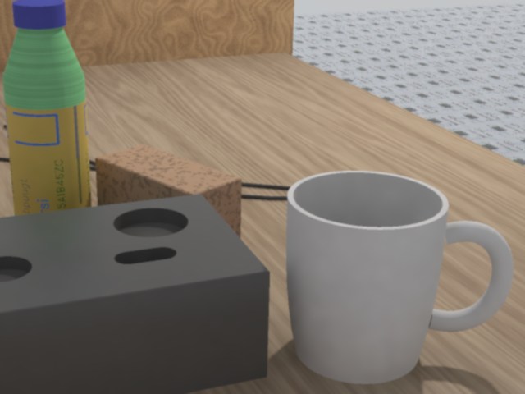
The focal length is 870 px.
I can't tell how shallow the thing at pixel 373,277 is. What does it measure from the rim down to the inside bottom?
7.2 cm.
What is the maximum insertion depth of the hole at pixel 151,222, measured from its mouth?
0.8 cm.
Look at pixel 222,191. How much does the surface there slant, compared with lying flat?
90°.
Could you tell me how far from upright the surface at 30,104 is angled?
0°.
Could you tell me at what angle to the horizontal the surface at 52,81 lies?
70°.
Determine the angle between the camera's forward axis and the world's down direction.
69°.
